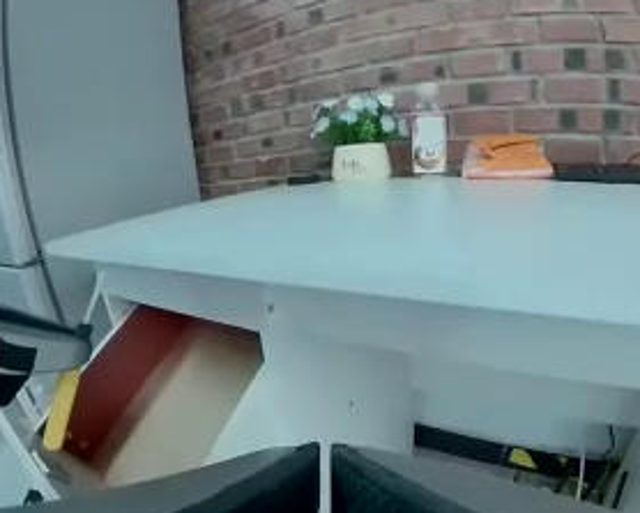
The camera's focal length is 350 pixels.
farther item, pixel column 381, row 100 vs pixel column 415, row 288 ... pixel column 381, row 100
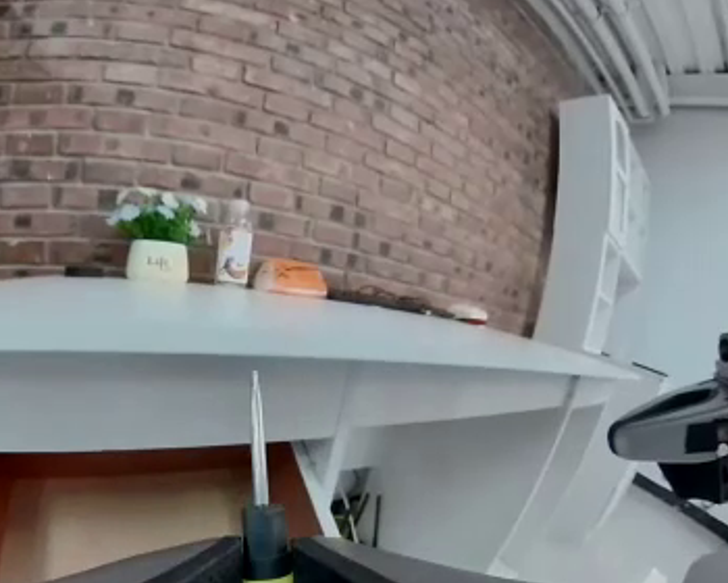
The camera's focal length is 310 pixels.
farther item, pixel column 165, row 498 vs the open drawer seen at column 105, row 527 ... pixel column 165, row 498
